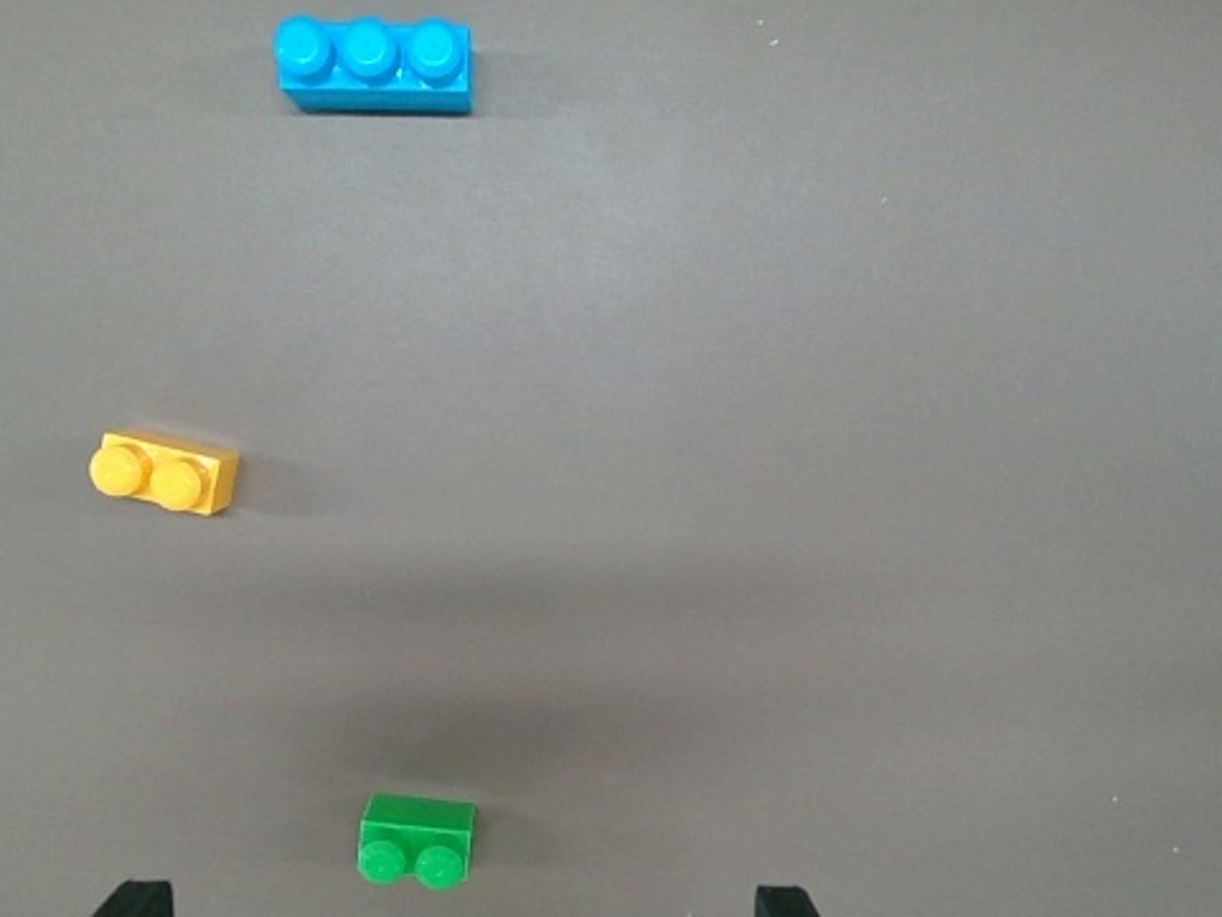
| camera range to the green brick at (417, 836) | 55 cm |
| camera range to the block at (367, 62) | 47 cm |
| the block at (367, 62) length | 9 cm |
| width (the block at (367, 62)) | 4 cm |
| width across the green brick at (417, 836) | 6 cm |
